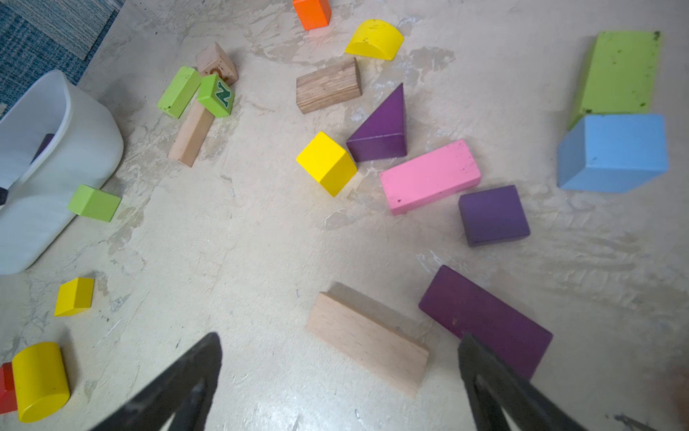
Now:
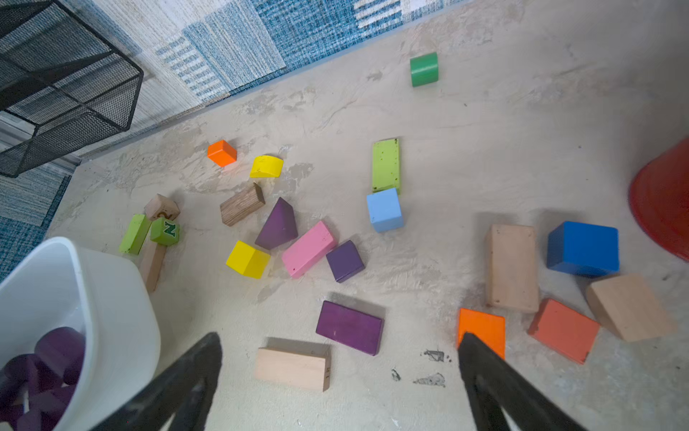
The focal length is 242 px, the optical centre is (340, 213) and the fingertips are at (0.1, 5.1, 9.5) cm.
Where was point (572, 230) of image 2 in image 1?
out of view
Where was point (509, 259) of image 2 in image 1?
out of view
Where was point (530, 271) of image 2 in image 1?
out of view
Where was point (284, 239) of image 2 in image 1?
[385, 154]
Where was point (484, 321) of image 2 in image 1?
out of view
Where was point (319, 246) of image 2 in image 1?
[451, 178]
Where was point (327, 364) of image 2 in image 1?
[428, 361]
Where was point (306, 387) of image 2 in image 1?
[380, 374]
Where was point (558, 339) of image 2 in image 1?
out of view
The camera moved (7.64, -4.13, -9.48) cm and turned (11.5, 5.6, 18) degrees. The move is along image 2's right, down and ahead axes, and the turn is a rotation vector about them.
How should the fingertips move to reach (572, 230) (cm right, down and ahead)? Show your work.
Match in image 1: out of view, so can't triangulate
Depth by eye ≈ 17.9 cm
Right of the camera = (x - centre x) × depth / focal length = (572 - 340) × 17.9 / 242 = 17.2 cm
Down from the camera = (y - centre y) × depth / focal length = (230 - 213) × 17.9 / 242 = 1.3 cm
From the fingertips = (right, down, depth) - fingertips = (17.2, 1.3, 17.9) - (0.1, 5.1, 9.5) = (17.1, -3.8, 8.4) cm
Between the fingers? no
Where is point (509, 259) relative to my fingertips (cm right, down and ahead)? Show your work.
Match in image 1: out of view, so can't triangulate
Depth by eye ≈ 18.7 cm
Right of the camera ≈ 13.0 cm
Down from the camera ≈ 3.3 cm
From the fingertips = (right, down, depth) - fingertips = (13.0, 3.3, 18.7) - (0.1, 5.1, 9.5) = (12.9, -1.8, 9.2) cm
Between the fingers? no
